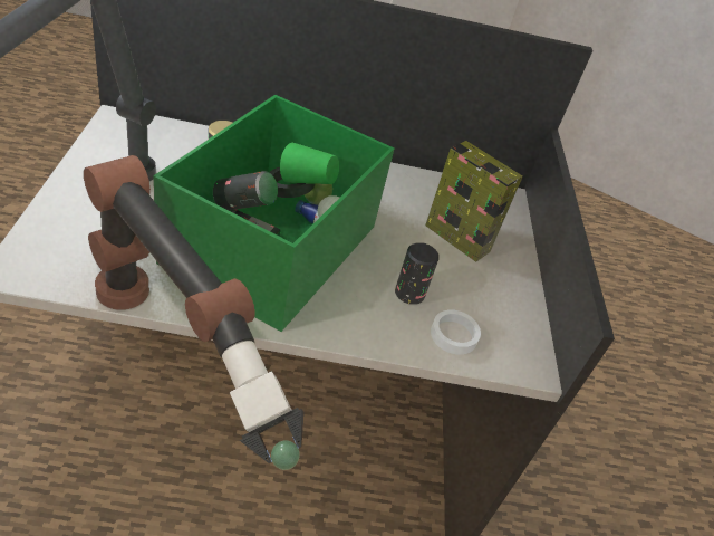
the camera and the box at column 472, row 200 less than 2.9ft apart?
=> no
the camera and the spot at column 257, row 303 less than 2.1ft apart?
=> no
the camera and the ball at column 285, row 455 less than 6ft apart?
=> yes
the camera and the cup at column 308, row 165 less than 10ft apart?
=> yes
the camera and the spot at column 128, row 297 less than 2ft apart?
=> no
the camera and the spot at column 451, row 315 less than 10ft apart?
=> yes
